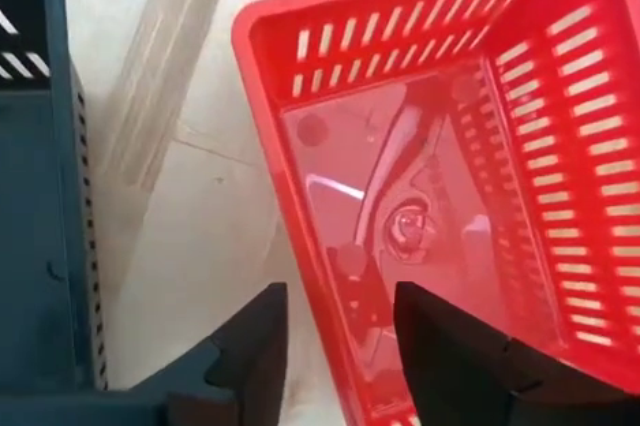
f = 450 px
> Hey, can you tell me whether the gripper is to the left of the top red perforated plastic basket at (464, 119)? Reply YES or NO.
YES
> Would a 50 mm advance along the gripper axis leave the fingertips short of the level of the top red perforated plastic basket at (464, 119)? Reply YES or NO.
YES
> Up or down: which image direction moves the gripper toward the top red perforated plastic basket at (464, 119)?
up
